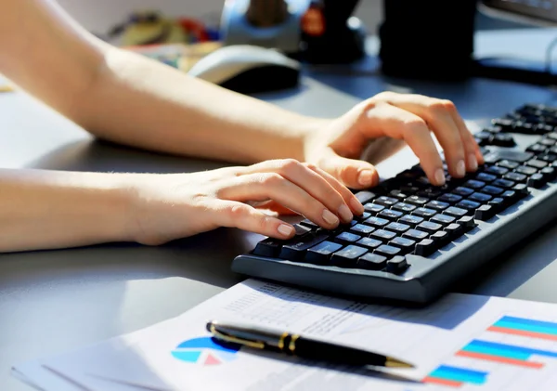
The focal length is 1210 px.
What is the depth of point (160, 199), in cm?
89.9
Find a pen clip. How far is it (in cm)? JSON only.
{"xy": [236, 339], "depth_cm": 73.2}
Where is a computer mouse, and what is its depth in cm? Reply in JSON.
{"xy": [248, 69], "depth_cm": 134.9}
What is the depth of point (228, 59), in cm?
132.5
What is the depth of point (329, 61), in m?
1.543
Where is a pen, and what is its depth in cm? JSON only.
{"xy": [300, 346], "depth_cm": 71.5}
